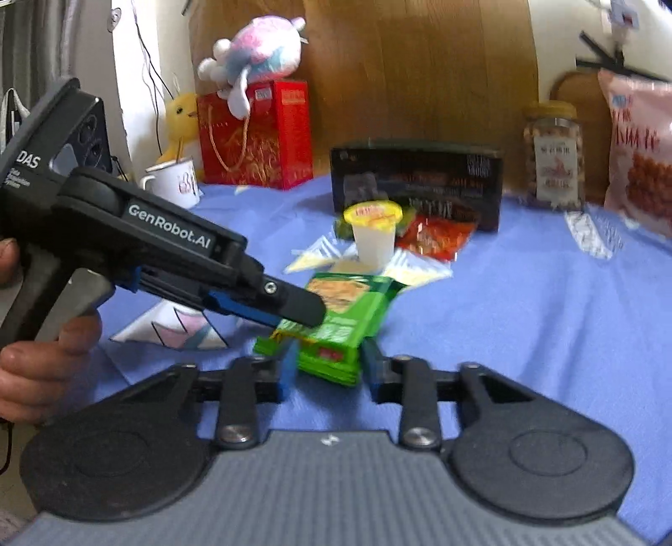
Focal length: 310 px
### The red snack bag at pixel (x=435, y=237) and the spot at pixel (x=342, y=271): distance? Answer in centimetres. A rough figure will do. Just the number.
10

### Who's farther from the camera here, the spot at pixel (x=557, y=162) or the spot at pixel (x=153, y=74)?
spot at pixel (x=153, y=74)

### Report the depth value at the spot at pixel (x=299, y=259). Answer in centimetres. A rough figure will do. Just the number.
28

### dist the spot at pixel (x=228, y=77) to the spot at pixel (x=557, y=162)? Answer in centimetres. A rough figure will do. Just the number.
53

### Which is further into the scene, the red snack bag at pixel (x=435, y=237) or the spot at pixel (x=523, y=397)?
red snack bag at pixel (x=435, y=237)

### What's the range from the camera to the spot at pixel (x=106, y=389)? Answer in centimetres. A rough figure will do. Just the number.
16

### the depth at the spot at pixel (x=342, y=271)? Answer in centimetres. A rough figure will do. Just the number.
25

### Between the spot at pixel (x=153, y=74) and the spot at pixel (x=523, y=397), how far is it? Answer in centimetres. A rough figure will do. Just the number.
97

